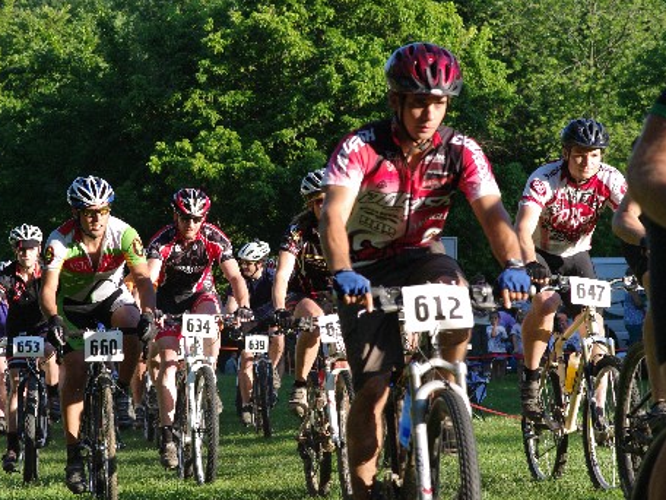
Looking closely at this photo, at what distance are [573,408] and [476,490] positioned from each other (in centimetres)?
436

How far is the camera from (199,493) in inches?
412

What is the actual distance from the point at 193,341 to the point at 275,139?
33745 mm

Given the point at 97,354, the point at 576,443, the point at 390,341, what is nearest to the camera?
the point at 390,341

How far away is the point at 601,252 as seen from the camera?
48176 mm

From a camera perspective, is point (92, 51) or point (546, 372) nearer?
point (546, 372)

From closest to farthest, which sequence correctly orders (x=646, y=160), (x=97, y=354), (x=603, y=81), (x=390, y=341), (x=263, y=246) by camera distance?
(x=646, y=160)
(x=390, y=341)
(x=97, y=354)
(x=263, y=246)
(x=603, y=81)

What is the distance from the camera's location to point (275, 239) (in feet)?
150

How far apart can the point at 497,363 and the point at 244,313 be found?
634 inches

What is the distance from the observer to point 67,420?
1041cm

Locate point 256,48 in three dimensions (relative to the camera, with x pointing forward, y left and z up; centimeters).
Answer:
(4594, 211, 553)

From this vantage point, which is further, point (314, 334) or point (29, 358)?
point (29, 358)

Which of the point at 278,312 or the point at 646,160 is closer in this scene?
the point at 646,160

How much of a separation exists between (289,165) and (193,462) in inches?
1335

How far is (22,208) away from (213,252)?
36.5m

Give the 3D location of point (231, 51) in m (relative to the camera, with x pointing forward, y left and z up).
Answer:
(45.94, 2.80, 5.45)

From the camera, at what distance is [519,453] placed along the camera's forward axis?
12601 mm

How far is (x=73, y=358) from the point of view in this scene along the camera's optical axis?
10.3 meters

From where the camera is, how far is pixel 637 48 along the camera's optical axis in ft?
190

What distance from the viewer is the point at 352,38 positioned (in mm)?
47579

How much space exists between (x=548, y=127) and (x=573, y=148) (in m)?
44.4

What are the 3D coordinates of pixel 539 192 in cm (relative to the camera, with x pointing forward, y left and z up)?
(989, -122, 34)

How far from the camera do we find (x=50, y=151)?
4837 centimetres
